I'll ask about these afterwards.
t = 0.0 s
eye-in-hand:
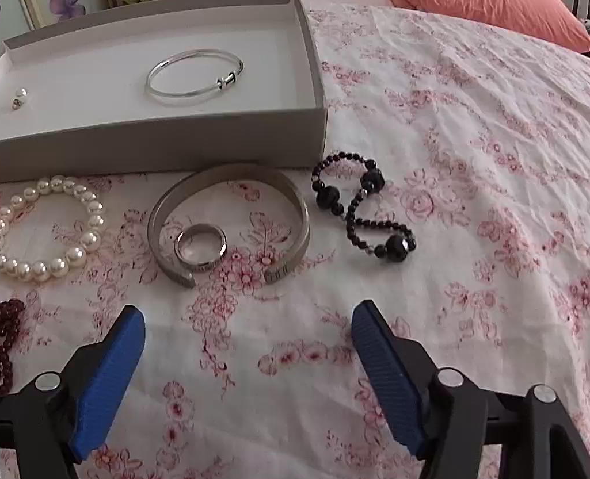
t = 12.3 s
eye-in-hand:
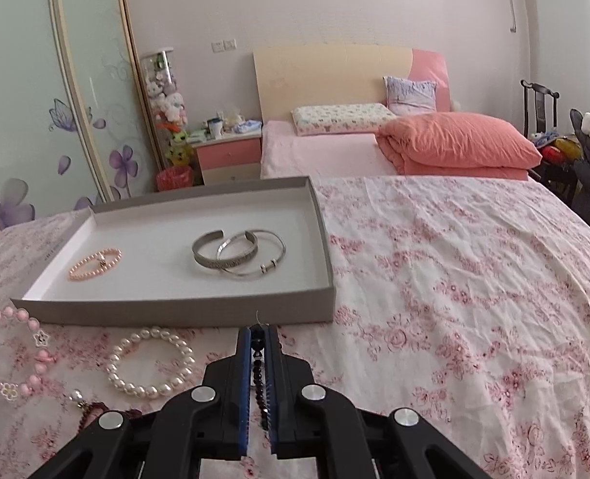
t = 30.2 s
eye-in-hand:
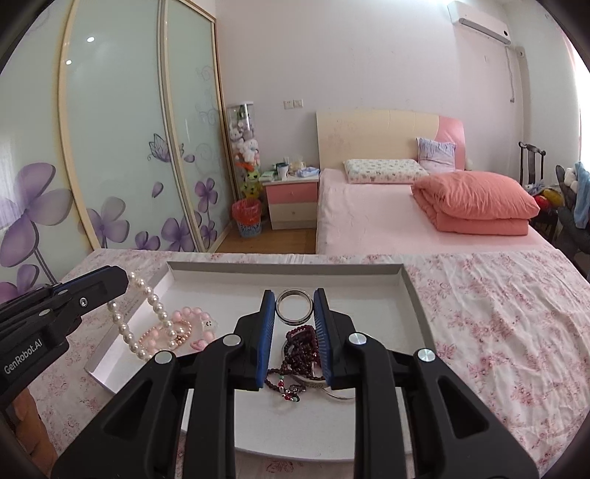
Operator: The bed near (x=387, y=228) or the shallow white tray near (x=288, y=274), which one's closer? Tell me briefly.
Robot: The shallow white tray, by the look of it.
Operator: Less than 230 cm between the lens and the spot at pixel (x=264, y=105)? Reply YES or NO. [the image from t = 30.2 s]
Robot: YES
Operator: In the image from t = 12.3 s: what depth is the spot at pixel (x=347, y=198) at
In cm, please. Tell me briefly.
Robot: The spot at pixel (x=347, y=198) sits about 38.6 cm away.
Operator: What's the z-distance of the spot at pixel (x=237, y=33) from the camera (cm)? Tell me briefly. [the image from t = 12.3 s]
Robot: Its depth is about 174.3 cm.
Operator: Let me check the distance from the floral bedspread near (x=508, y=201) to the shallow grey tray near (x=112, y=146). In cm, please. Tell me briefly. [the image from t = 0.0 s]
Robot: ~20.0 cm
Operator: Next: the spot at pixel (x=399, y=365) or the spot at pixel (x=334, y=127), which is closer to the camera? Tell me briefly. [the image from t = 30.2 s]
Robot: Pretty sure it's the spot at pixel (x=399, y=365).
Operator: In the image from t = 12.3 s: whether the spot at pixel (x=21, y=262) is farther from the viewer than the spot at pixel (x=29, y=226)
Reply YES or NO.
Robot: NO
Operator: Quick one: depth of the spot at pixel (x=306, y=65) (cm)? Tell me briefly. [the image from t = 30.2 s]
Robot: Its depth is about 160.4 cm.
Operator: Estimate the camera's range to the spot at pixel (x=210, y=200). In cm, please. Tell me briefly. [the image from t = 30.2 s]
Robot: Estimated at 176.2 cm.
